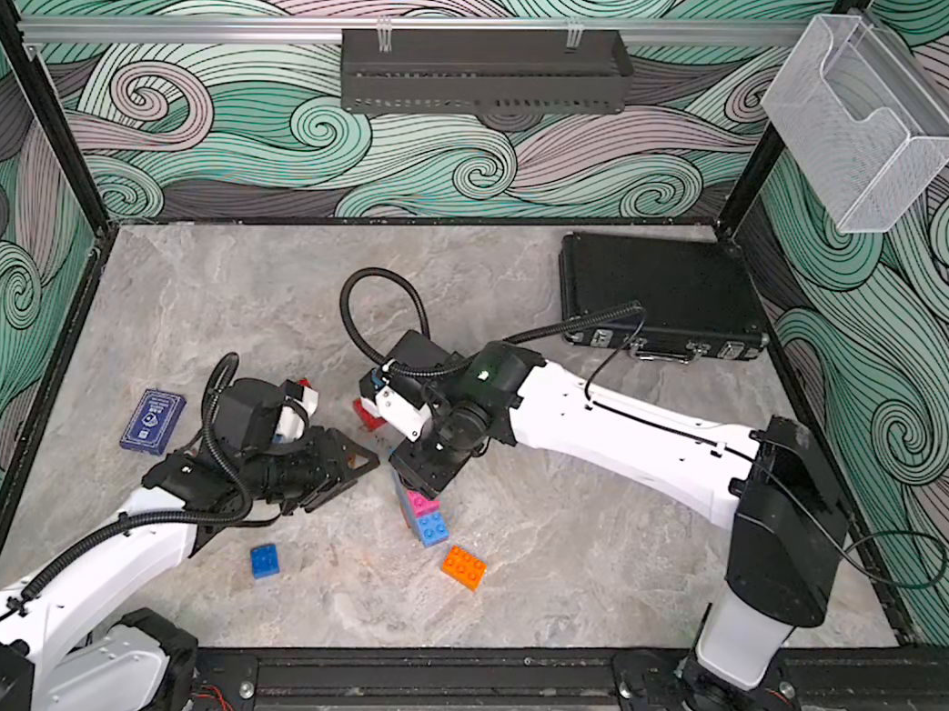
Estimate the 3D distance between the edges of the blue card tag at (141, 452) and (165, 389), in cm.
9.4
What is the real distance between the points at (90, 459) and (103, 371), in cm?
14.6
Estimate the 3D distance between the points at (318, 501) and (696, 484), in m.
0.419
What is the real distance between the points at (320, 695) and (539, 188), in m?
0.877
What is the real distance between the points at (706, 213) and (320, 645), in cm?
101.8
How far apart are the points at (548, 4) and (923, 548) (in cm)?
87.1
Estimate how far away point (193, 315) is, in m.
1.100
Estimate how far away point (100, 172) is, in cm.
118.6
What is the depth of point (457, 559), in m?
0.836
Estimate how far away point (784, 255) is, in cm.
111.8
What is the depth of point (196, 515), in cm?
58.2
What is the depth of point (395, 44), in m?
0.969
